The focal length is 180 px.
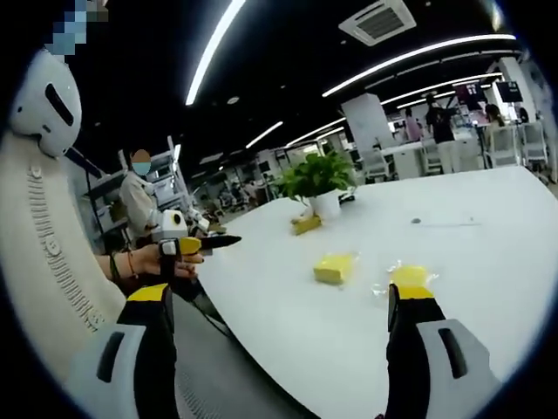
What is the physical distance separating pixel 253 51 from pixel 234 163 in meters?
4.07

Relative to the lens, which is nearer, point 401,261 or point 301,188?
point 401,261

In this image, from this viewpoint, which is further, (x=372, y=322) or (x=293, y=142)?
(x=293, y=142)

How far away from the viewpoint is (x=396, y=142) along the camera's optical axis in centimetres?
454.9

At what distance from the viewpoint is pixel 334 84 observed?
3566mm

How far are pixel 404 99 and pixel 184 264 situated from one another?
718.7 centimetres

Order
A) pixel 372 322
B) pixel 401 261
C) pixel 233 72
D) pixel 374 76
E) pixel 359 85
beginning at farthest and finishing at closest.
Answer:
pixel 359 85 → pixel 374 76 → pixel 233 72 → pixel 401 261 → pixel 372 322

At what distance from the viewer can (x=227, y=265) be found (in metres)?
0.77

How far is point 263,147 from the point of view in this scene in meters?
5.75

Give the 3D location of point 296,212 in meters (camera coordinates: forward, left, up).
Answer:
(1.253, -0.111, -0.042)

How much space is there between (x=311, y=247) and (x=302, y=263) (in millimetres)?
104

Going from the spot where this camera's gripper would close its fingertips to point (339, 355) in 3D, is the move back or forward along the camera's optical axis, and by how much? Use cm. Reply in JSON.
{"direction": "forward", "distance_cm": 9.0}

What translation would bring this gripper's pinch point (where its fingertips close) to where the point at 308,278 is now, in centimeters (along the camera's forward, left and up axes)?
(35.5, -6.6, -14.7)

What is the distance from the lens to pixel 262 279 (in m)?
0.56

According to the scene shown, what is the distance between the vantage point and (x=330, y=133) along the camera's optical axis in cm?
549.3

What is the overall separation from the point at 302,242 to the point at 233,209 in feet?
17.86

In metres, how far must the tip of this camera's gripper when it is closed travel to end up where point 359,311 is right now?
0.27

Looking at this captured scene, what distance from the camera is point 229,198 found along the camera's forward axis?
591.1 cm

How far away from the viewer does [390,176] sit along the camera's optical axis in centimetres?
295.9

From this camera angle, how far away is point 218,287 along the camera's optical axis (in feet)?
1.95

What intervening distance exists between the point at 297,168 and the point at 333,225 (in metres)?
0.31

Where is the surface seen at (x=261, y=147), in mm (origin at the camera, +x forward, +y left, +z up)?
(5747, 632, 1924)

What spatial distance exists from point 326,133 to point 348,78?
7.504 ft

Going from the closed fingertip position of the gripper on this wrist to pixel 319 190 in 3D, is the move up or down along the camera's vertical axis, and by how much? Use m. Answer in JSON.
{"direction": "up", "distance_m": 0.128}

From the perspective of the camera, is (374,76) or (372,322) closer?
(372,322)

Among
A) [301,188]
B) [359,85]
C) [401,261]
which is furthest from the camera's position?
[359,85]

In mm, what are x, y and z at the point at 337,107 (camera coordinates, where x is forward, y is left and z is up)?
(5271, -1894, 3262)
